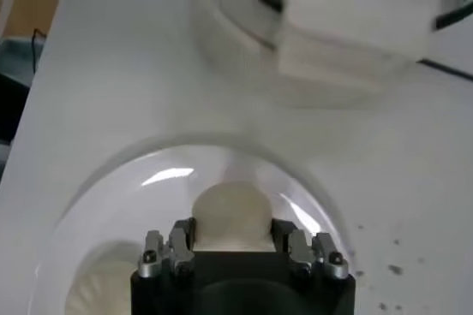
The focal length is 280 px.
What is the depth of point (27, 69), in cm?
93.3
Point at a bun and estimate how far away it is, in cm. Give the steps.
Pixel: (231, 210)
Edges: (193, 216), (272, 216)
Size in the image = 272 − 193 = 79 px
Actual size ≈ 6.3 cm
Distance = focal length × actual size ÷ size in the image = 280 × 6.3 ÷ 79 = 22.3 cm
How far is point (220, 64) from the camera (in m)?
0.348
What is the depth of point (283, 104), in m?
0.343
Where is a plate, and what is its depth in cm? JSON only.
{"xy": [115, 206], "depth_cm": 29.1}
